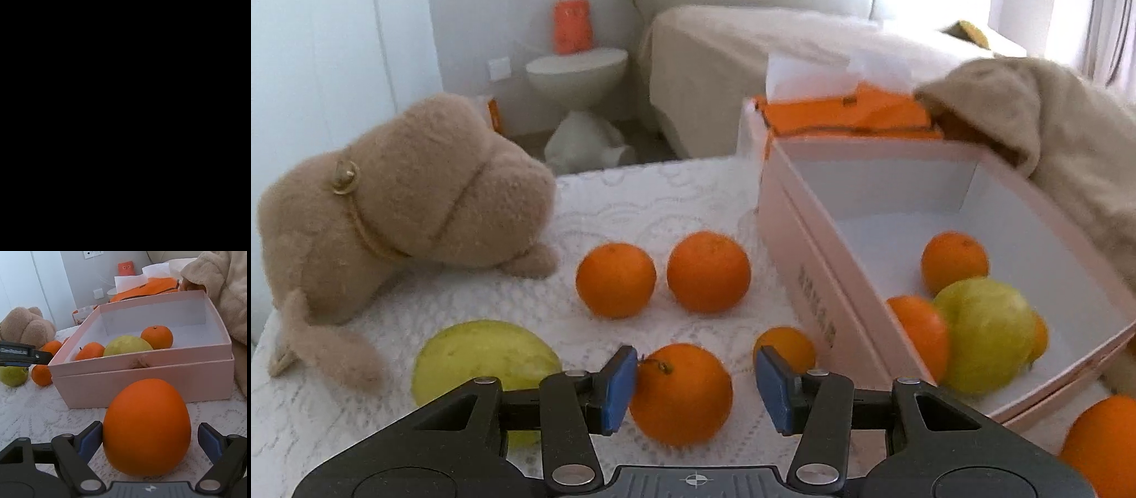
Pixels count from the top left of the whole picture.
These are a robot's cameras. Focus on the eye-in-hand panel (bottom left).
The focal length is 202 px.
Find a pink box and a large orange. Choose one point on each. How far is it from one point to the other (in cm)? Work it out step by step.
Pink box: at (175, 374), depth ≈ 18.8 cm
Large orange: at (147, 427), depth ≈ 10.9 cm
Difference across the image ≈ 3.9 cm
Depth difference = 18.8 - 10.9 = 7.9 cm
Straight-line distance = sqrt(difference across the image^2 + depth difference^2) = sqrt(3.9^2 + 7.9^2) = 8.8 cm
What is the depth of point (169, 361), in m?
0.183
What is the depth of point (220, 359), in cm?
17.6
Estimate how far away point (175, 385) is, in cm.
19.7
